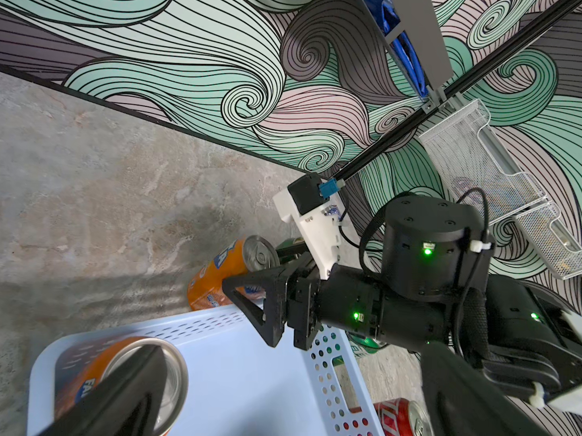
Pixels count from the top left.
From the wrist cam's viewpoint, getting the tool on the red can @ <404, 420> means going down.
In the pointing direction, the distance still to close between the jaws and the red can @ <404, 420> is thirteen centimetres.
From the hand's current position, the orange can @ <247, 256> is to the left.
